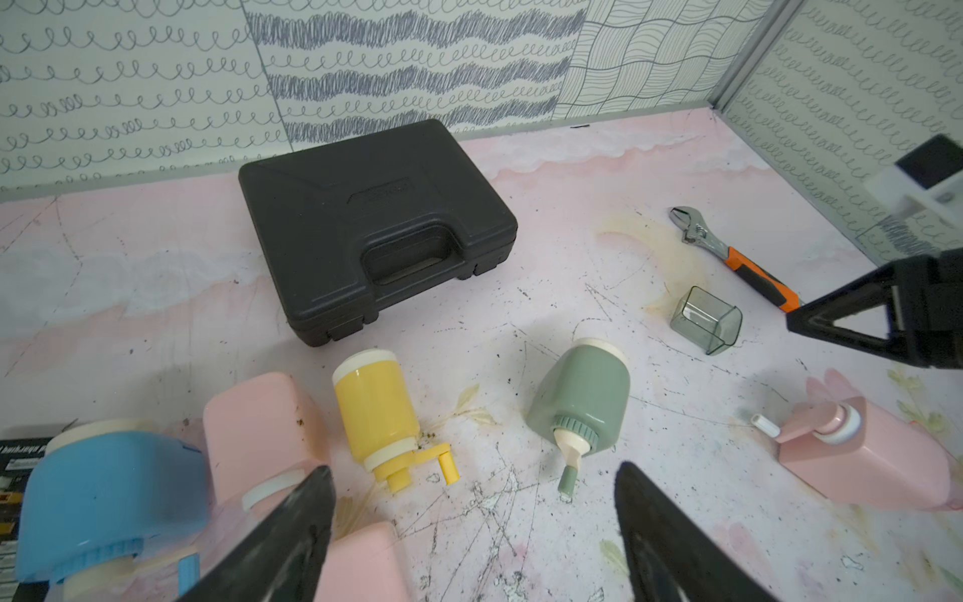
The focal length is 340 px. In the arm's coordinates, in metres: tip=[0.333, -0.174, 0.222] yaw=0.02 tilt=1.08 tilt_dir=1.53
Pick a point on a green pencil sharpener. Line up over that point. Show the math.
Green pencil sharpener: at (583, 397)
Spot straight below the gripper: (444, 520)
Error right in the image ≈ 0.091 m
Error up in the image ≈ 0.066 m
Image right, in the arm's axes = (cos(yaw), sin(yaw)) = (cos(0.02), sin(0.02)) = (1.000, 0.020)
Image up, in the arm's axes = (-sin(yaw), cos(yaw)) = (-0.020, 1.000)
Move = error right · image right + error up · image up = 0.091 · (1.000, 0.020) + 0.066 · (-0.020, 1.000) = (0.090, 0.068) m
Target = tip + move = (0.333, -0.174) + (0.090, 0.068) = (0.423, -0.106) m
Distance to move = √(0.090² + 0.068²) = 0.113 m
Lined up already (within 0.02 m)? 0.113 ≥ 0.02, so no
